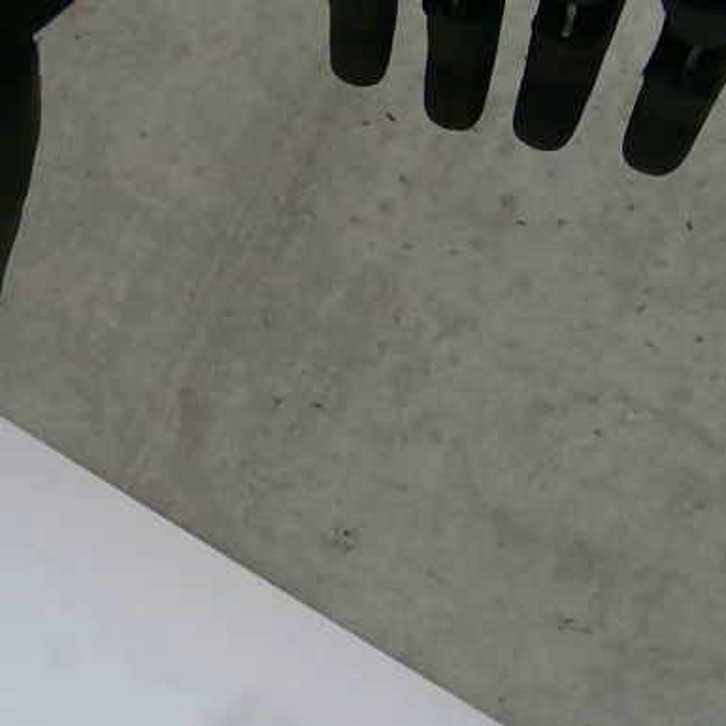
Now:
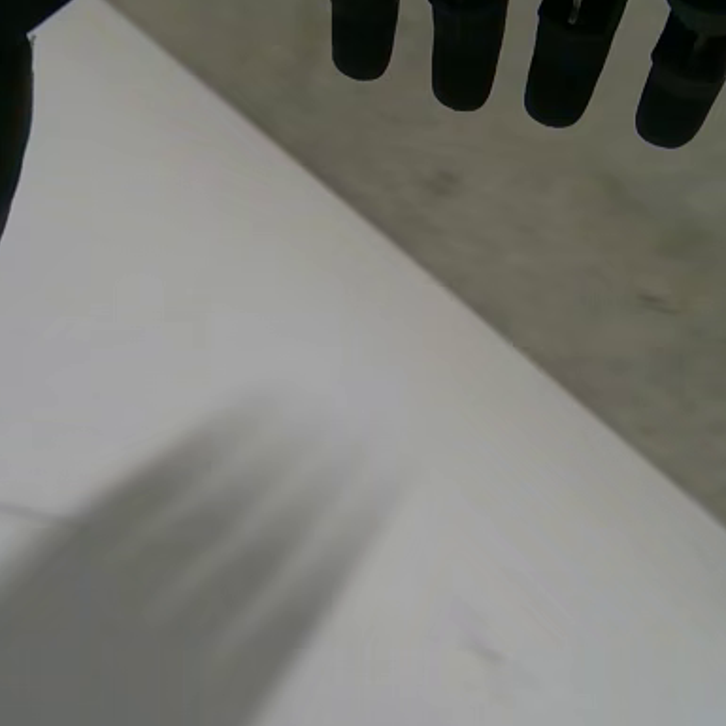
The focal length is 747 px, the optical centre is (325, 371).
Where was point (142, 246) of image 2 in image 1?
out of view
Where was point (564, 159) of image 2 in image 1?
[451, 501]
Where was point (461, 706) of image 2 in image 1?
out of view
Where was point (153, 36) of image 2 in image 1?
[42, 436]
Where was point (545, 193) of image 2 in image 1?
[442, 535]
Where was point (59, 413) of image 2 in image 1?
out of view
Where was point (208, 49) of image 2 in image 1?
[97, 442]
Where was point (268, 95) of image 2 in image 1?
[160, 477]
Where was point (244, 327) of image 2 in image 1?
out of view
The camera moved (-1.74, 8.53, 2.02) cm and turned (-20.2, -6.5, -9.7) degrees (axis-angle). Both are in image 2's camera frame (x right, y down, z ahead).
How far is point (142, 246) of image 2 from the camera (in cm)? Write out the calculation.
Match in image 1: out of view, so can't triangulate
Depth by eye ≈ 41.3 cm
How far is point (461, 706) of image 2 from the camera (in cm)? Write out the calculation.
Match in image 1: out of view, so can't triangulate
Depth by eye ≈ 29.8 cm
